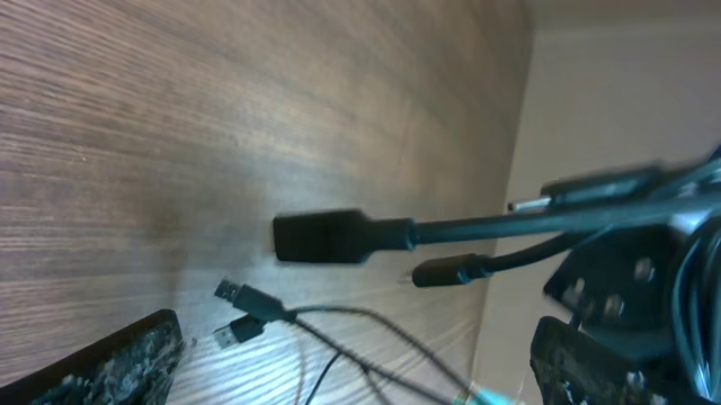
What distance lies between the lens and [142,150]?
19.4 centimetres

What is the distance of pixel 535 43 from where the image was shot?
0.777 meters

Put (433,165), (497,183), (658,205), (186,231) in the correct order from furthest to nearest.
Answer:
(497,183)
(433,165)
(186,231)
(658,205)

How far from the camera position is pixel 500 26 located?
602 millimetres

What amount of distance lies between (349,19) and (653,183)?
251 millimetres

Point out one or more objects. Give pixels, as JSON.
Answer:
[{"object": "blocky black plug", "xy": [321, 237]}]

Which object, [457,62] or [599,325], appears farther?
[457,62]

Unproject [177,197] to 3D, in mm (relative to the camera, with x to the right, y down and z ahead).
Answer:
(-108, -4, 213)

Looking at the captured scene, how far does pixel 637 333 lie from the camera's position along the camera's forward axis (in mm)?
157

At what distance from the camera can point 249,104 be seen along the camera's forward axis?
0.797 feet

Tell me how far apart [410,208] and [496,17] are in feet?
1.206

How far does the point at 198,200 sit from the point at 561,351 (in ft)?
0.678

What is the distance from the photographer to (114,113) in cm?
18.0

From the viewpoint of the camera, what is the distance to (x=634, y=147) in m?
0.681

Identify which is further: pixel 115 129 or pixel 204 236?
pixel 204 236

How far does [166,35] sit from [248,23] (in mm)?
56

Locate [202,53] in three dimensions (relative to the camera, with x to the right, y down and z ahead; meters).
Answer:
(-0.093, -0.088, 0.212)

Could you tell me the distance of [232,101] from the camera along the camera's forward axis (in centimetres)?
23.3
